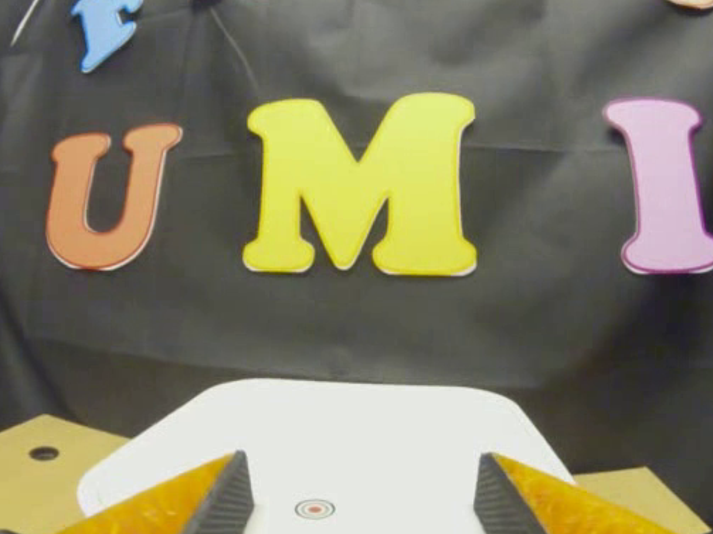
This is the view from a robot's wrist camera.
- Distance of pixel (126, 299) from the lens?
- 72.8 centimeters.
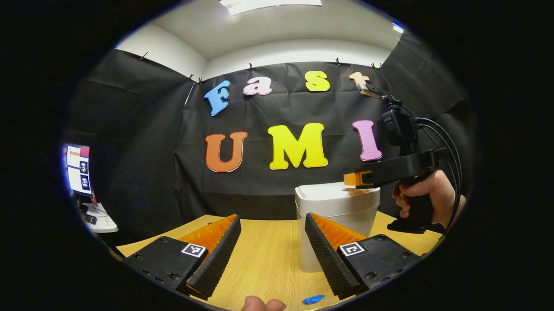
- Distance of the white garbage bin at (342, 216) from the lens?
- 21.3 centimeters.
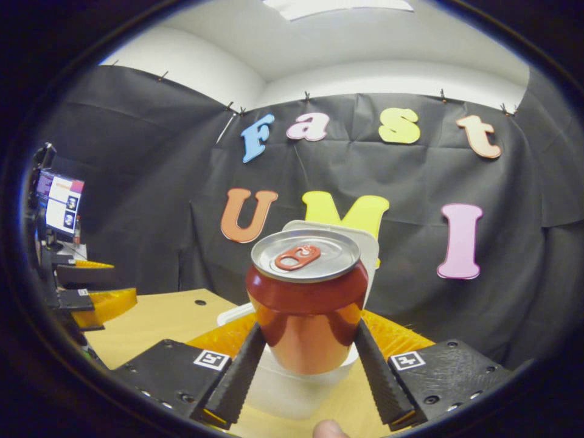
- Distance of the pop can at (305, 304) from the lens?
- 7.6 centimeters.
